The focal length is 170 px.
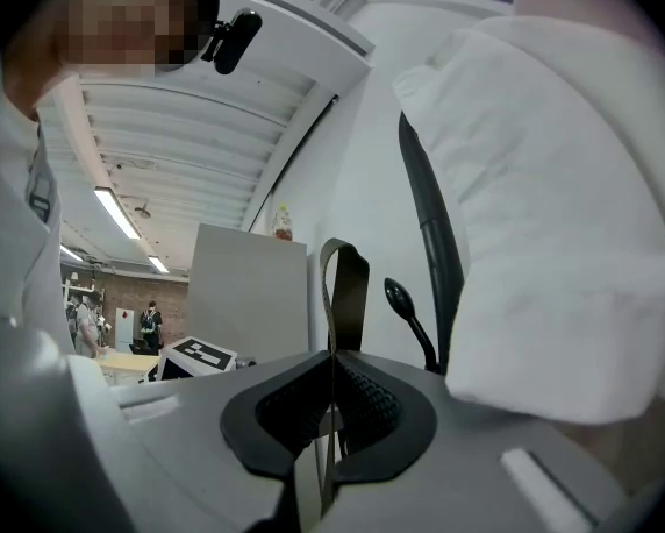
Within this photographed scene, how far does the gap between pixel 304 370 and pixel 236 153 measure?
178.9cm

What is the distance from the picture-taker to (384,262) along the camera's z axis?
0.441m

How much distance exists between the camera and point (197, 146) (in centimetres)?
111.4

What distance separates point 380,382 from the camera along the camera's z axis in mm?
68

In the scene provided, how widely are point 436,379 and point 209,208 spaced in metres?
2.657

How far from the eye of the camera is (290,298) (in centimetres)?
62.3

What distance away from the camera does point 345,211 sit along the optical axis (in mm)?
601

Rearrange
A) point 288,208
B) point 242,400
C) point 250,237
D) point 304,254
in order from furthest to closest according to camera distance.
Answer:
point 288,208 > point 304,254 > point 250,237 > point 242,400

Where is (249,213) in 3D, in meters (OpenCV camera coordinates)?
(-1.030, -0.657, 2.034)

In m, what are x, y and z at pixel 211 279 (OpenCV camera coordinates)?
(-0.374, 0.039, 0.483)

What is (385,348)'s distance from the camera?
1.307 ft

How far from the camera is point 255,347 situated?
1.669ft

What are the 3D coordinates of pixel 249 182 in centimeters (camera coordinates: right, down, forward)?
(-87.0, -88.1, 165.6)

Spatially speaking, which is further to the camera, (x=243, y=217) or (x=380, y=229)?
(x=243, y=217)

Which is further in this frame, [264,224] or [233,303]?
[264,224]

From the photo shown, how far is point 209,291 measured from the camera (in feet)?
1.551

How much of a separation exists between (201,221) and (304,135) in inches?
83.92

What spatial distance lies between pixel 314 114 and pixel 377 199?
0.857 meters

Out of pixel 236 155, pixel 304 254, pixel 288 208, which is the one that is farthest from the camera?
pixel 236 155

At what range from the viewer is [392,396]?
2.32 inches

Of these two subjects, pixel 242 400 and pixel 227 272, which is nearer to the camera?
pixel 242 400

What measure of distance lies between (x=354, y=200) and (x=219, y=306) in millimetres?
547

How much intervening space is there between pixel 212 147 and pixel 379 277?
1706 mm
